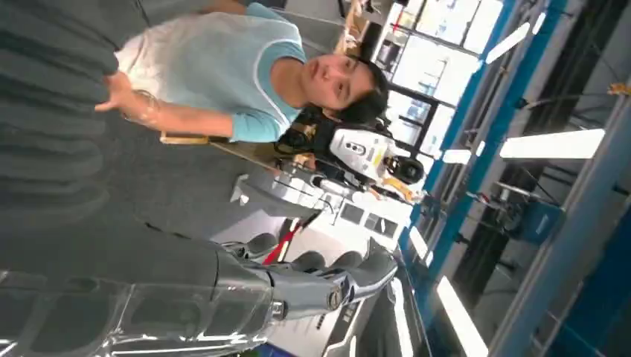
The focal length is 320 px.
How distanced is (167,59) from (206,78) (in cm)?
13.7

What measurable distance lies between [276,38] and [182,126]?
1.114ft

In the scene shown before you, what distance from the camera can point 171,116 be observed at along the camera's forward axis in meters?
0.753

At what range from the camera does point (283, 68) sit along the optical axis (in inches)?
33.66

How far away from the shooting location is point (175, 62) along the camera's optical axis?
90.3cm

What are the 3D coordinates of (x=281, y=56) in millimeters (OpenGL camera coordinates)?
(-93, 335, -866)

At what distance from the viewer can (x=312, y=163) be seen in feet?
6.962

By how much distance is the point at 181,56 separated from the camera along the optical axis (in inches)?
35.20

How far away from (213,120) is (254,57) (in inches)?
8.07

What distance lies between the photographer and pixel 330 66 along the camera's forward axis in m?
0.790

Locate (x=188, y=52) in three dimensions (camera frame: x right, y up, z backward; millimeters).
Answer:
(-353, 356, -885)

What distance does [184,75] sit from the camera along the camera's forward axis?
2.971ft

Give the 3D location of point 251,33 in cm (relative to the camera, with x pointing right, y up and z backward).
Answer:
(-17.5, 39.8, -86.2)

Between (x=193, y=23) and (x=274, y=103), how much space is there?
0.315 meters

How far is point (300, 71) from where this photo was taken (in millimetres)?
845

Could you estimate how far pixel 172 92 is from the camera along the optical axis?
93.5 cm
